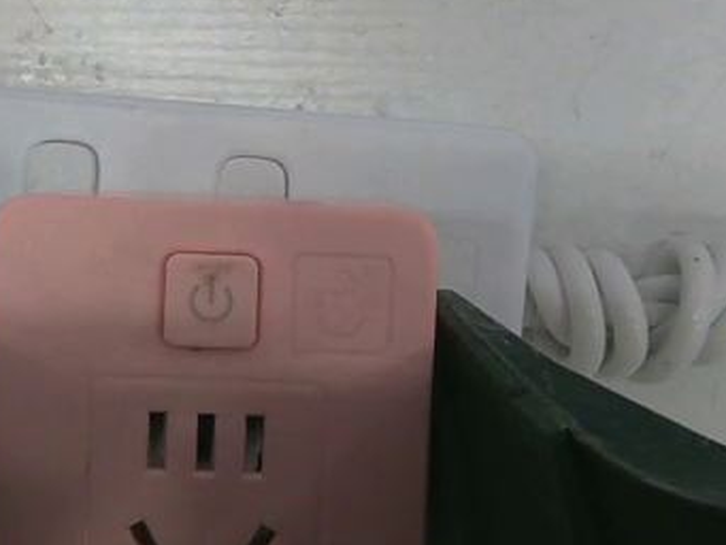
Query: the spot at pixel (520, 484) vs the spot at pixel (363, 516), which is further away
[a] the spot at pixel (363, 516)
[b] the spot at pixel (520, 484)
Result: [a] the spot at pixel (363, 516)
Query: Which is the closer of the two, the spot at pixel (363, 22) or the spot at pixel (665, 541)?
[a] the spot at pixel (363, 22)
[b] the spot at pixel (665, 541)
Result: [b] the spot at pixel (665, 541)
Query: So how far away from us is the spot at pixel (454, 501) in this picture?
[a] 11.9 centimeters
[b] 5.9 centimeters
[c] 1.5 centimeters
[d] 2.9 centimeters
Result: [a] 11.9 centimeters
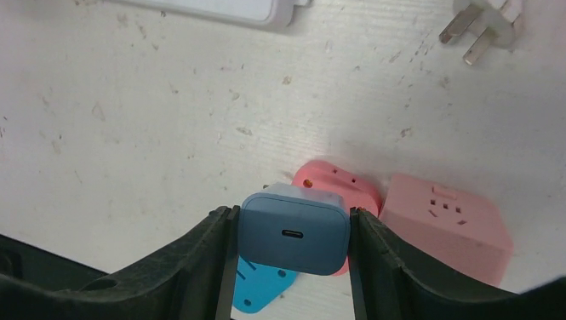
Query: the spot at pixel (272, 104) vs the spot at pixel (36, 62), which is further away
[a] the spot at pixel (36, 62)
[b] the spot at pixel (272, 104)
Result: [a] the spot at pixel (36, 62)
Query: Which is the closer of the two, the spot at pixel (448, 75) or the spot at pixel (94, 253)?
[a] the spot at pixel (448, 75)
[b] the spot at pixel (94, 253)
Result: [a] the spot at pixel (448, 75)
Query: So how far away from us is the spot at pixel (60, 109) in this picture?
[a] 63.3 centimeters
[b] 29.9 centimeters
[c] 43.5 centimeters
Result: [b] 29.9 centimeters
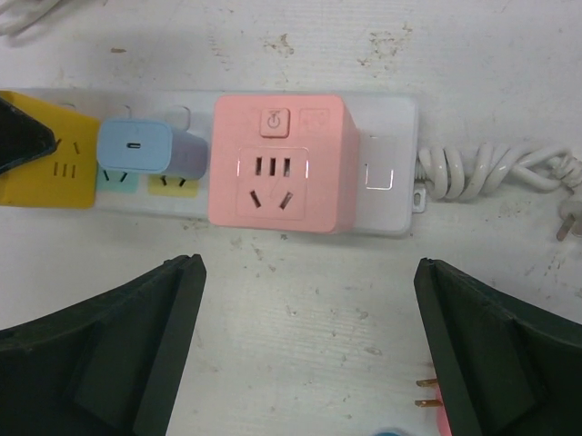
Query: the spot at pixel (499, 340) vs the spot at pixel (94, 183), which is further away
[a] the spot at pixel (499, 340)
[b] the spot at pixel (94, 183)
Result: [b] the spot at pixel (94, 183)
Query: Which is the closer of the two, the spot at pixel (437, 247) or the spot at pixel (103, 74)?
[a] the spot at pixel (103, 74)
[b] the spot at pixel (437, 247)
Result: [b] the spot at pixel (437, 247)
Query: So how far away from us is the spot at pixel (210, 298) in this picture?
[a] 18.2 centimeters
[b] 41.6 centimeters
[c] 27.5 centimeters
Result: [c] 27.5 centimeters
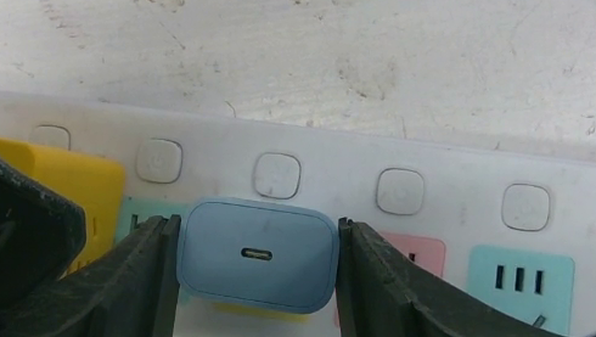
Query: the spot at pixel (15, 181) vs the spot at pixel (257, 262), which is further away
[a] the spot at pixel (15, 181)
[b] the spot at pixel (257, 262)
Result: [b] the spot at pixel (257, 262)
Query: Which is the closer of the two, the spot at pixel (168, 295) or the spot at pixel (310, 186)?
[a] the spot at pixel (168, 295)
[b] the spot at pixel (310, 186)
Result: [a] the spot at pixel (168, 295)
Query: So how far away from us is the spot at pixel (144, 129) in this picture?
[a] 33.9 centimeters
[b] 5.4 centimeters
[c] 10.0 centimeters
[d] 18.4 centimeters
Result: [d] 18.4 centimeters
